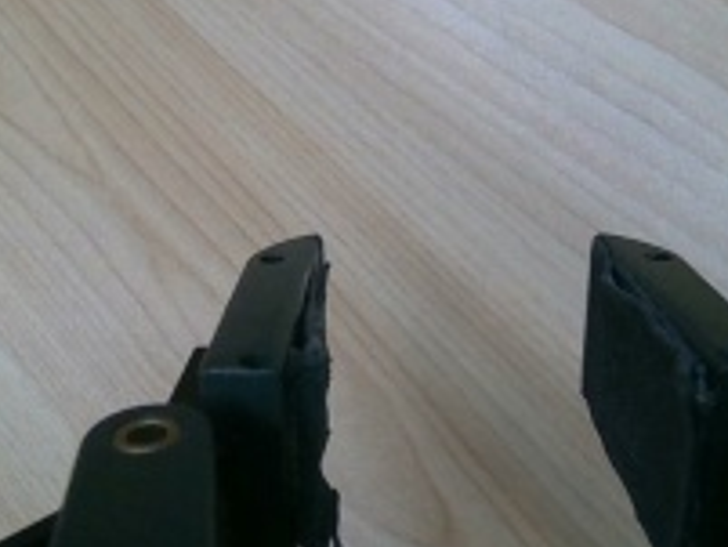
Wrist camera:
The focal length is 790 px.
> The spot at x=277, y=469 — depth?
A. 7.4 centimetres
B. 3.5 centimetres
A
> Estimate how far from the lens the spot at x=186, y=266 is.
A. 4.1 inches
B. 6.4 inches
B
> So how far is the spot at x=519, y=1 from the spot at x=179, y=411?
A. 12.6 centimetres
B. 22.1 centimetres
A
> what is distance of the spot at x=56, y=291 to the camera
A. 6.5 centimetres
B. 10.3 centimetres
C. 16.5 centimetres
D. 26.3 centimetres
C
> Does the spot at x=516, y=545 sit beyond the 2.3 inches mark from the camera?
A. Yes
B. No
A
